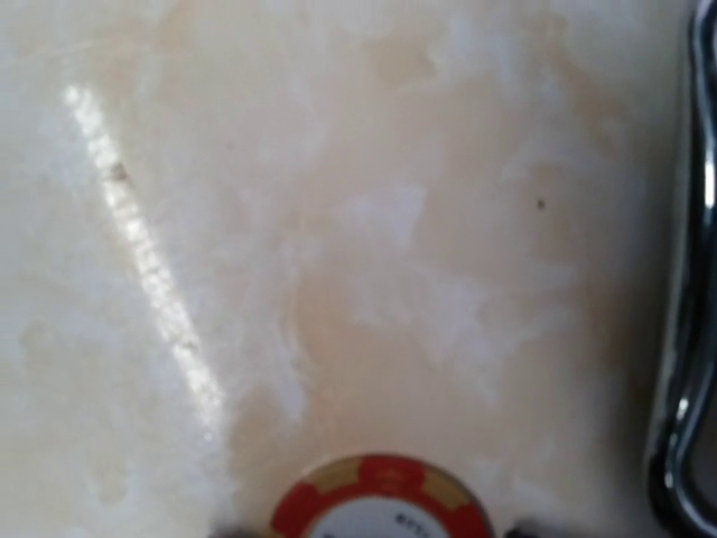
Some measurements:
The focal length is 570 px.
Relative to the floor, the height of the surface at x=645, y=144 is 0.00 m.
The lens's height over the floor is 0.09 m.
